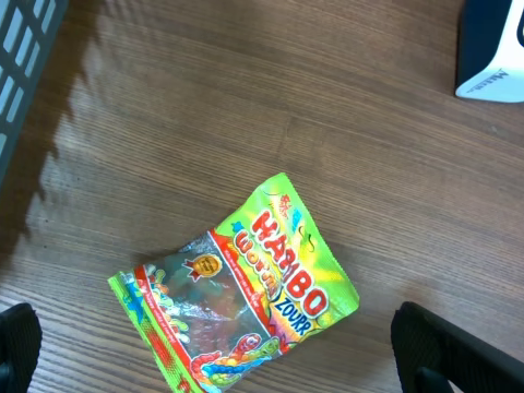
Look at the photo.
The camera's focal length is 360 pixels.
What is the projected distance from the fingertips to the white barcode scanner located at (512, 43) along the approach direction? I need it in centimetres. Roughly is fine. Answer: 26cm
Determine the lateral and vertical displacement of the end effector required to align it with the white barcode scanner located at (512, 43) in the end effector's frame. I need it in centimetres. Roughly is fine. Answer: Right: 25cm / up: 6cm
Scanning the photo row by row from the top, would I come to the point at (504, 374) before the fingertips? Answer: No
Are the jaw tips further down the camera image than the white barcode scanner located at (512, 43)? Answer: Yes
